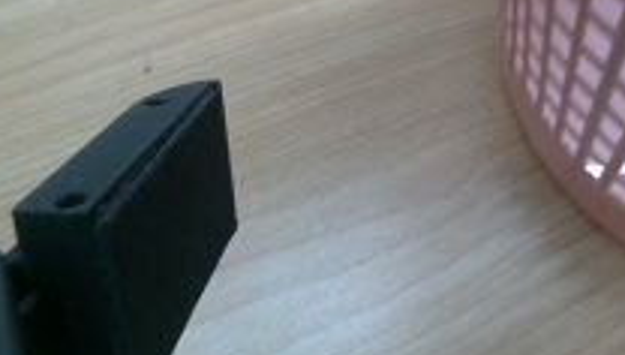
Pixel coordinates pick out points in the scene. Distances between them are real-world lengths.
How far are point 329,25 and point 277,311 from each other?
0.103 meters

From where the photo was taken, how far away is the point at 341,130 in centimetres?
21.9

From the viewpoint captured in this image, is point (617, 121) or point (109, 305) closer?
point (109, 305)

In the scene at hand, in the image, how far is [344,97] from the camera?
0.224 metres

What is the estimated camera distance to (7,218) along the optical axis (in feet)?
0.731

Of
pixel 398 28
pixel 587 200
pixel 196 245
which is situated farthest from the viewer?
pixel 398 28

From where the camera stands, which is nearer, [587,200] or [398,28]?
[587,200]

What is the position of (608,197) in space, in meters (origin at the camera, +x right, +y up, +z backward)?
(0.081, -0.006, -0.168)

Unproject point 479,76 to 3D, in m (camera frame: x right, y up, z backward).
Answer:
(0.058, 0.035, -0.220)

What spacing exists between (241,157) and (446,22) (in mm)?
87

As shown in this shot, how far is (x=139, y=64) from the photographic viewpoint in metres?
0.241

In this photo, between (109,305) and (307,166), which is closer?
(109,305)

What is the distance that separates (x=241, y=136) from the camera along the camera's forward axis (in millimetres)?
223

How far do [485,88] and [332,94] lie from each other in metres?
0.053

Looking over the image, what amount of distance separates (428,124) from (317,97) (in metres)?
0.039

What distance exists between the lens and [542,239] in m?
0.193

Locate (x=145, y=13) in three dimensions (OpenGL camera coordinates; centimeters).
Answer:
(-6.0, 6.1, -25.0)

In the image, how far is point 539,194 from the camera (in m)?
0.199

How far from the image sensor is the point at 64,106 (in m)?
0.238

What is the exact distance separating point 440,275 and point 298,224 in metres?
0.046

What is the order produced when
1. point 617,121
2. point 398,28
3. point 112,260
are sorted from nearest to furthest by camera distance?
1. point 112,260
2. point 617,121
3. point 398,28

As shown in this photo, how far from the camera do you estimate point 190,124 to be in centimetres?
9.8

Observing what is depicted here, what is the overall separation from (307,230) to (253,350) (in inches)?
1.49
